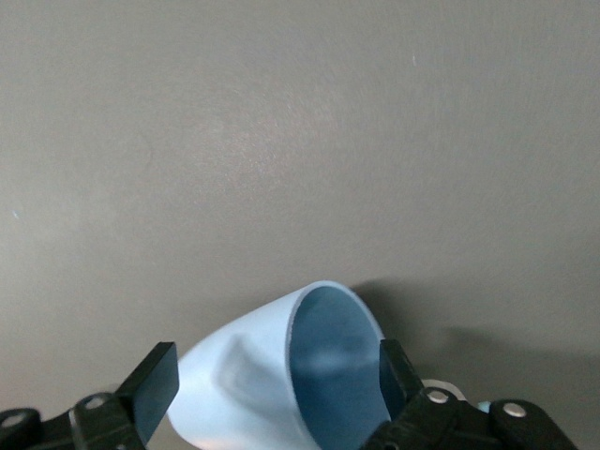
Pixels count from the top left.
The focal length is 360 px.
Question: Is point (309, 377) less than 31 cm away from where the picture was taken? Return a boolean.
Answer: True

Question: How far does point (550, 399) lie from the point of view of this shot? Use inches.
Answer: Roughly 6.2 in.

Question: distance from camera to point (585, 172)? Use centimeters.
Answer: Roughly 14.2 cm.

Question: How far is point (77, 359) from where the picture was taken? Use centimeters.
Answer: Roughly 33.6 cm.

